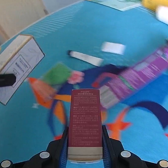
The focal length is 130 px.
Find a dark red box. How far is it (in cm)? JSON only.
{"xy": [85, 117], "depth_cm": 11.3}
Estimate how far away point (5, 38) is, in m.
1.691
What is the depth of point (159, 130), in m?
0.170
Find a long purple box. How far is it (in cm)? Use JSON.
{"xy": [142, 73], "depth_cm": 20.2}
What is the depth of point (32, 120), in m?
0.228
